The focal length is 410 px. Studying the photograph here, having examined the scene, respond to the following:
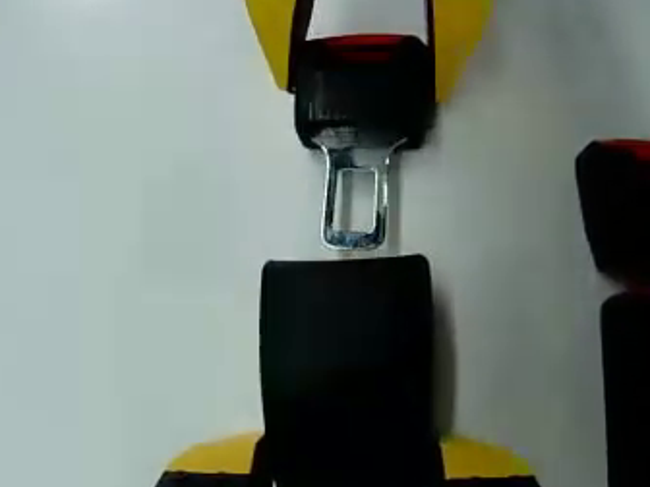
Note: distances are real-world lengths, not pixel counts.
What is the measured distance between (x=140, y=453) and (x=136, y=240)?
93 millimetres

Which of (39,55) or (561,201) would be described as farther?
(39,55)

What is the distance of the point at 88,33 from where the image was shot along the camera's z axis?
0.239 metres

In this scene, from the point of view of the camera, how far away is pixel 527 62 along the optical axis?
0.509ft

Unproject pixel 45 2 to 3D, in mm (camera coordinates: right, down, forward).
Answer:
(-290, -244, 293)

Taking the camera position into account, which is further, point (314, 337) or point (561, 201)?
point (561, 201)

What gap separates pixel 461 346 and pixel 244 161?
0.371ft

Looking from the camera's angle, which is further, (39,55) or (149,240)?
(39,55)

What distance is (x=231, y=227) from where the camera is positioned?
0.529ft

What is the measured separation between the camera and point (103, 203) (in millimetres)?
182

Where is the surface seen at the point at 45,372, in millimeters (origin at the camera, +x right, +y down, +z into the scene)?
(-141, 64, 164)

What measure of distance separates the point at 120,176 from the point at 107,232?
0.029 metres

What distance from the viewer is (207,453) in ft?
0.295

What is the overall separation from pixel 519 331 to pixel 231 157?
134 millimetres

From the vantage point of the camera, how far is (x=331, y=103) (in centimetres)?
13.7

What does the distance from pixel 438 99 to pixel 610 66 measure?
0.095 metres

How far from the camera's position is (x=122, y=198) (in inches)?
7.07

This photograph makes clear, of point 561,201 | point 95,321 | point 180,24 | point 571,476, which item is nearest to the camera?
point 571,476

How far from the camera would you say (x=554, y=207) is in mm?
135

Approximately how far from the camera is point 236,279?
0.154m

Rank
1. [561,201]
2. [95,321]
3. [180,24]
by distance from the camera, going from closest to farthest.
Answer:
[561,201] → [95,321] → [180,24]

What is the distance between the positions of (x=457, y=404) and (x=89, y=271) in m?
0.168

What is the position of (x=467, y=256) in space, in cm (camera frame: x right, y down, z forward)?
(5.0, 0.5, 13.8)
